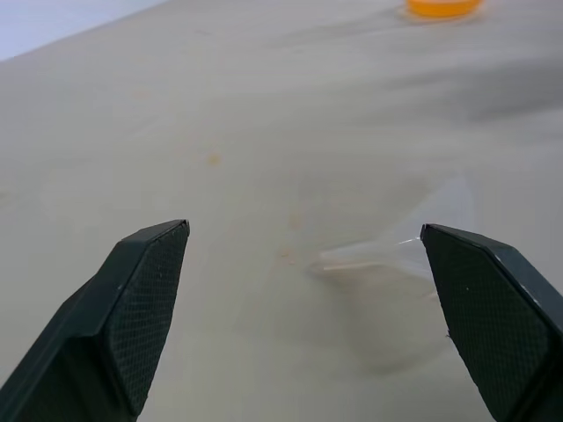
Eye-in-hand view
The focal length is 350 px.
From the viewpoint of this photo, the spot at pixel 471,243 is eight centimetres away.
Relative to the camera, the spot at pixel 164,229 is deeper than the spot at pixel 513,352 by two centimetres.
The estimated depth of the spot at pixel 520,337 from the camera is six centimetres.
Looking at the spot at pixel 448,237 and the spot at pixel 502,323, the camera sits closer to the spot at pixel 502,323.
The depth of the spot at pixel 469,276 is eight centimetres.
A straight line from the spot at pixel 520,337 to the spot at pixel 164,229 would be eight centimetres long.
